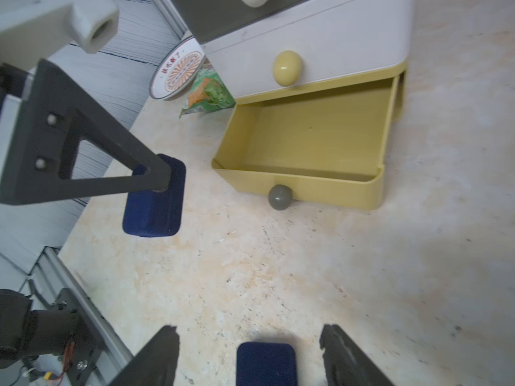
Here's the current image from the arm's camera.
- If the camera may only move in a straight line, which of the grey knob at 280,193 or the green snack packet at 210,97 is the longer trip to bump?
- The green snack packet.
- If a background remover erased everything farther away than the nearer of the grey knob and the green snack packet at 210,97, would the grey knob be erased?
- No.
